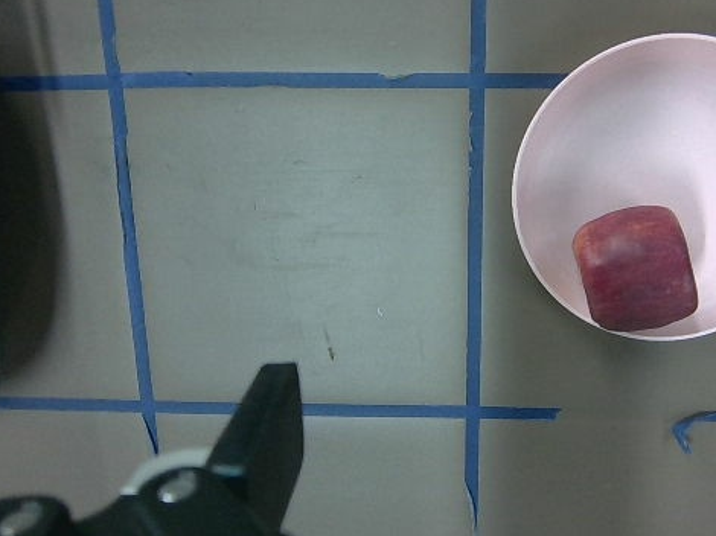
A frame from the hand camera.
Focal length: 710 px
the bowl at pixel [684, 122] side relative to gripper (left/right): Right.
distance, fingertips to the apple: 10 inches.
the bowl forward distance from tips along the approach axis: 12 inches.
